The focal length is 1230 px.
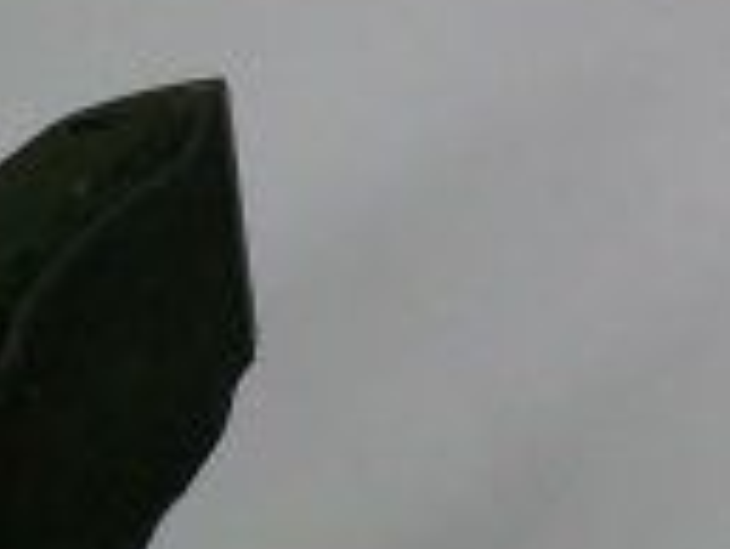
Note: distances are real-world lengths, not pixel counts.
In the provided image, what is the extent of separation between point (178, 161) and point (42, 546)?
1.02 inches

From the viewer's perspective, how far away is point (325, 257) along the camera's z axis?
27.6cm

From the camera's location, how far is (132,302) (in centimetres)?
8.4

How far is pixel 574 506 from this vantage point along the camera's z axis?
0.823 ft

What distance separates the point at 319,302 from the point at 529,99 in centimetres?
7.3

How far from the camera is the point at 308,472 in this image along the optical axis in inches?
10.01

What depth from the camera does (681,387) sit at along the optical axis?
263 millimetres

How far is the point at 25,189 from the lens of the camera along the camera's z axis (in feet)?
0.273

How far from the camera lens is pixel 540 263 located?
277 mm

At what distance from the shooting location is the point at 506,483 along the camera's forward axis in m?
0.253

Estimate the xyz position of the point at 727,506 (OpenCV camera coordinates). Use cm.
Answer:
(7.4, 4.9, 25.1)

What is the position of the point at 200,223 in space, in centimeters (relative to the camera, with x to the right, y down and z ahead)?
(-1.1, -0.4, 9.1)

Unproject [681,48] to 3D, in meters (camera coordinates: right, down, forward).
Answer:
(0.080, -0.058, 0.306)

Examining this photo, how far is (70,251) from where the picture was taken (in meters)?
0.077

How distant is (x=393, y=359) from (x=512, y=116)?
0.069 meters
